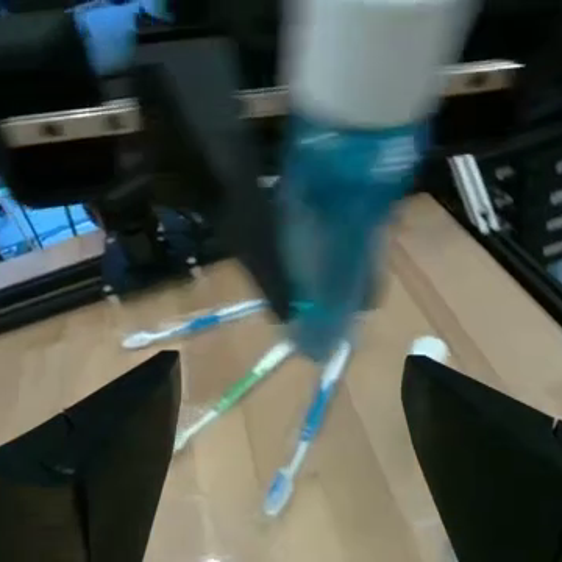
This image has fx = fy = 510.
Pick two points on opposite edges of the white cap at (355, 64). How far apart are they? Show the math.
Physical size ≈ 2.3 cm
Endpoints: (289, 64), (445, 64)
Size in pixels = 445 - 289 = 156 px
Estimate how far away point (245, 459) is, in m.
0.41
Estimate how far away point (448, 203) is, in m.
0.59
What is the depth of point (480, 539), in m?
0.08
